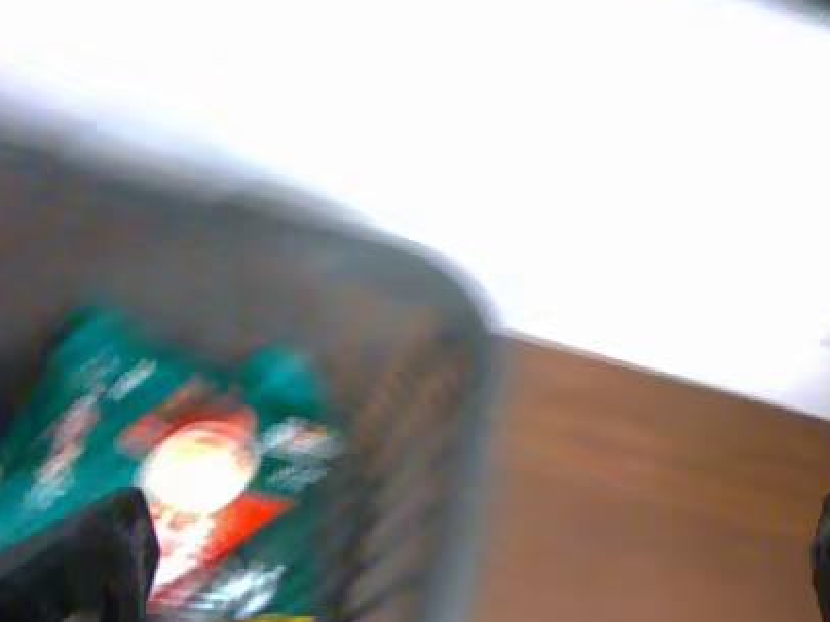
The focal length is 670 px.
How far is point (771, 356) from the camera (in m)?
0.687
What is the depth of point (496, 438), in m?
0.342
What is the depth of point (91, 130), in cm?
58.9
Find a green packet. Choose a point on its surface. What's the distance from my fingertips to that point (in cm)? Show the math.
Where the fingertips would meet: at (483, 523), depth ≈ 9.5 cm
Green packet: at (159, 423), depth ≈ 40.9 cm
Forward = object depth - fingertip depth = 40.9 - 9.5 = 31.4 cm
Right of the fingertips ≈ -20.1 cm
Down from the fingertips ≈ 5.5 cm
Total distance = √(forward² + right² + down²) = √(31.4² + (-20.1)² + 5.5²) = 37.7 cm
